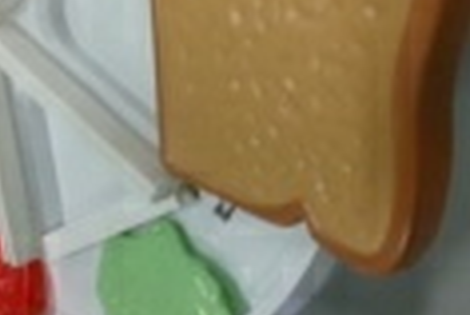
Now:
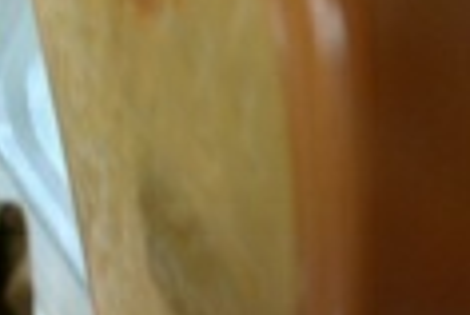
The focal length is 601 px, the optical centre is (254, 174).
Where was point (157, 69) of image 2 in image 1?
out of view
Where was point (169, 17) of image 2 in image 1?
out of view
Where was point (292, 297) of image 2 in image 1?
[407, 8]
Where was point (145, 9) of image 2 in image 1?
out of view
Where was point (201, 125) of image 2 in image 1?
out of view
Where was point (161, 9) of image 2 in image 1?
out of view
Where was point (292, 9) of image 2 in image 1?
out of view
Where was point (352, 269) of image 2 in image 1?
out of view
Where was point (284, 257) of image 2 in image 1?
out of view
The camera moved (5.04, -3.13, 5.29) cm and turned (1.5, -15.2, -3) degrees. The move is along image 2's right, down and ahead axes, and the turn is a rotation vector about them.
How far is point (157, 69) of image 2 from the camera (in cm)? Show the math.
Same point in image 1: out of view, so can't triangulate
Depth ~ 5.2 cm
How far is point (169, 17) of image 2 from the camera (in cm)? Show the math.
Same point in image 1: out of view, so can't triangulate
Depth ~ 4.7 cm
